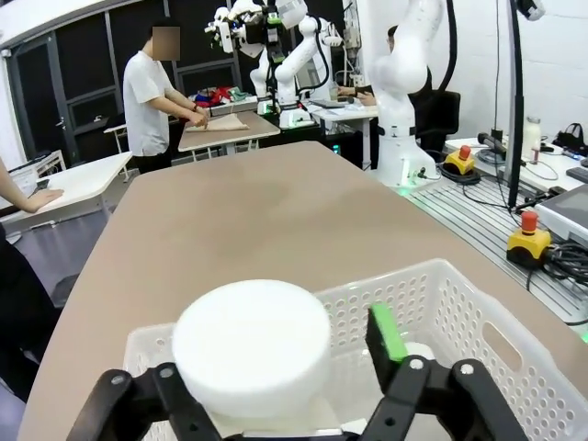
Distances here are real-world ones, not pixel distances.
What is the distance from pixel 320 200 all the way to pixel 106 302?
0.413 metres

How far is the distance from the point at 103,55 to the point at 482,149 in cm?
524.3

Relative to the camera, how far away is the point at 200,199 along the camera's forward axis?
2.313 ft

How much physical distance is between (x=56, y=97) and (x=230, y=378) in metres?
5.874

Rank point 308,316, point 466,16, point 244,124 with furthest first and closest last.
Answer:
point 466,16 > point 244,124 > point 308,316

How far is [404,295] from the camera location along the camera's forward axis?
28.4 centimetres

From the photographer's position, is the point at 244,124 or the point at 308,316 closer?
the point at 308,316

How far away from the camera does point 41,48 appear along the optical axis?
143.01 inches

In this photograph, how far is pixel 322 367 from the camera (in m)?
0.101

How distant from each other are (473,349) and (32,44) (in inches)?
245.72

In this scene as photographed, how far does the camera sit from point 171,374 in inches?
4.04

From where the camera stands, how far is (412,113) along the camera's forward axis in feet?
2.950

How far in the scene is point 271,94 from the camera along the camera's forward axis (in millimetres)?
2632

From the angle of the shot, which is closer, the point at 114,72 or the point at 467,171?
the point at 467,171

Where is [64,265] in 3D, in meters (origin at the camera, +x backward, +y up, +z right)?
(-2.457, -0.351, -2.022)

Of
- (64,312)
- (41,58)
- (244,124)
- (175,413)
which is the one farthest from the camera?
(41,58)

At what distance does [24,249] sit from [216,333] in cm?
404.8

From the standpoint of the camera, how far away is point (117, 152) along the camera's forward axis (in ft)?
15.469

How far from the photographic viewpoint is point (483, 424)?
0.071m

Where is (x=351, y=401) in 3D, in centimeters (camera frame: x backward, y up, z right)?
(-24.6, -14.5, 4.9)

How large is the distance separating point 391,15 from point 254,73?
2.401 meters

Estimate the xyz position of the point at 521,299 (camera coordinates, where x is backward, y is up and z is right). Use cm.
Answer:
(-31.6, -8.6, 26.7)
